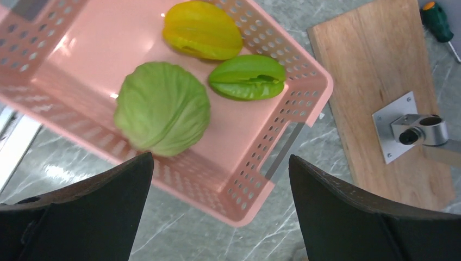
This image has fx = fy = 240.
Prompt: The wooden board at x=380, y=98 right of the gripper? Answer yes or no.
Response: yes

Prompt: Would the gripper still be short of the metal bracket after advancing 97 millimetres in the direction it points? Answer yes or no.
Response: yes

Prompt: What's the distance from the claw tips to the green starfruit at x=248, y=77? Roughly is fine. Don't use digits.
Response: one hundred fifty-eight millimetres

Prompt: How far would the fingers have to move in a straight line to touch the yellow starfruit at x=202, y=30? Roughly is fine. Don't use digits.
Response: one hundred sixty-seven millimetres

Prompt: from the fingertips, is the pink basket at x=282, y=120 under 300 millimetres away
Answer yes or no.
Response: yes

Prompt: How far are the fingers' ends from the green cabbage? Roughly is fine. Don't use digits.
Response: ninety-nine millimetres

